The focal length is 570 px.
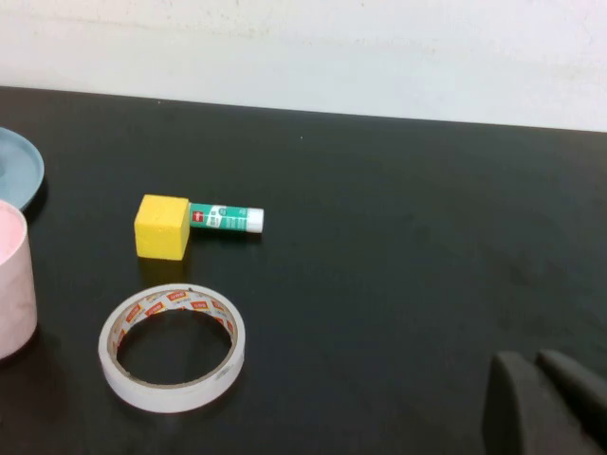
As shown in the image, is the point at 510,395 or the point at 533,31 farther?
the point at 533,31

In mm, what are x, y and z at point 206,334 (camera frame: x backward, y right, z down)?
(-416, -65, 73)

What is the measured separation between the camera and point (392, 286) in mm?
474

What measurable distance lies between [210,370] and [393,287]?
0.548ft

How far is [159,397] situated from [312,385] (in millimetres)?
102

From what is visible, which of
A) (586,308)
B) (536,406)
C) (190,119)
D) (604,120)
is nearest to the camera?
(536,406)

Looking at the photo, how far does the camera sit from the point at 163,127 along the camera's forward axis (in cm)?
62.2

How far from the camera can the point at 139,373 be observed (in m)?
0.387

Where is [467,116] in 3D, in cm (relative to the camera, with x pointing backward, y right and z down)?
(-72.0, 21.3, -14.8)

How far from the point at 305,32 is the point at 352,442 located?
1.510ft

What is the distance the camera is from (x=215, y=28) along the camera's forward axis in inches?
25.45

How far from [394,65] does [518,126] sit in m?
0.172

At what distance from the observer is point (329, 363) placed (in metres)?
0.408

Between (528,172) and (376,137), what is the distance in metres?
0.169

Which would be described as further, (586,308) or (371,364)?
(586,308)

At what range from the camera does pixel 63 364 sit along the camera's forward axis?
0.386 metres

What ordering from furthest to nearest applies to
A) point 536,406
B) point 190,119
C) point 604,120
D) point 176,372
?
1. point 604,120
2. point 190,119
3. point 176,372
4. point 536,406

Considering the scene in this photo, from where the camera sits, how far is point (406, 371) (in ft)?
1.345

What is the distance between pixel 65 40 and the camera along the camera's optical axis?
2.144 feet

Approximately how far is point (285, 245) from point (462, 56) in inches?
13.48

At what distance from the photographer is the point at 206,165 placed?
22.69 inches

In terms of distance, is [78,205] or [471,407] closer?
[471,407]

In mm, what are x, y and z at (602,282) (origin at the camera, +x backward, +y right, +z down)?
(-505, 268, 42)
